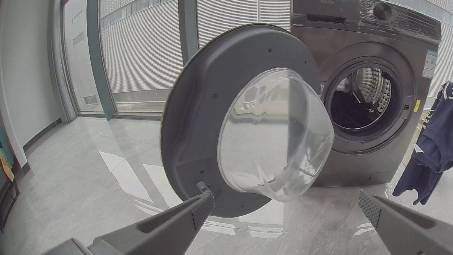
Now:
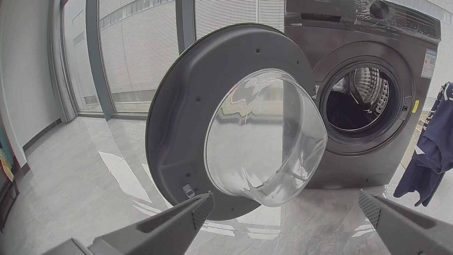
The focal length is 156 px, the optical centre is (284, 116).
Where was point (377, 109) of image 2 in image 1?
[379, 109]
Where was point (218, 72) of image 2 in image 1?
[234, 70]
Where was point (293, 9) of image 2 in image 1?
[299, 10]
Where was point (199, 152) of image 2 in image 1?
[213, 149]
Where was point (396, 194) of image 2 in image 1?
[395, 193]
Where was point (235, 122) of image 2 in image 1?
[247, 121]
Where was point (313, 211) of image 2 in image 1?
[317, 209]
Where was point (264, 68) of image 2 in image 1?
[275, 67]
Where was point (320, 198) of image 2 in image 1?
[323, 196]
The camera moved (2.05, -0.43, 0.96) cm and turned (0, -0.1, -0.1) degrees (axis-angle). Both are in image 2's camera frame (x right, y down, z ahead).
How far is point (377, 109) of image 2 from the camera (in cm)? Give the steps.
Same point in image 1: (379, 109)
Lens distortion: too large to triangulate
Depth: about 64.9 cm
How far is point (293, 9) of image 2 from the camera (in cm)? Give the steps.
Same point in image 1: (299, 10)
Lens distortion: too large to triangulate
Depth: about 39.6 cm
